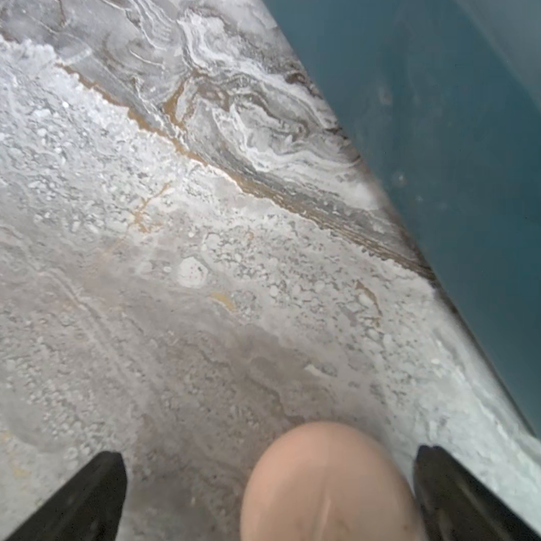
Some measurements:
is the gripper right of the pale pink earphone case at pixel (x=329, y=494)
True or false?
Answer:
false
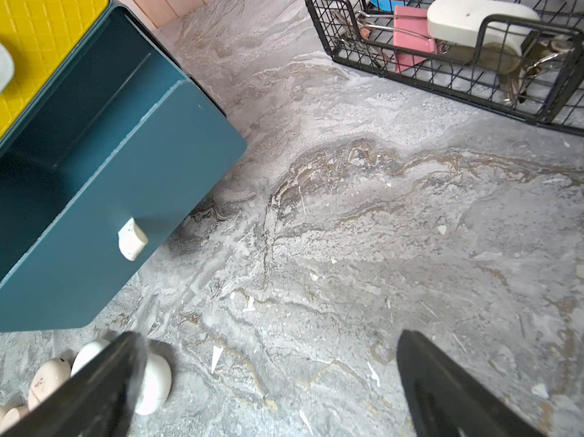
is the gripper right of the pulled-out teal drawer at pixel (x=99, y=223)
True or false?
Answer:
true
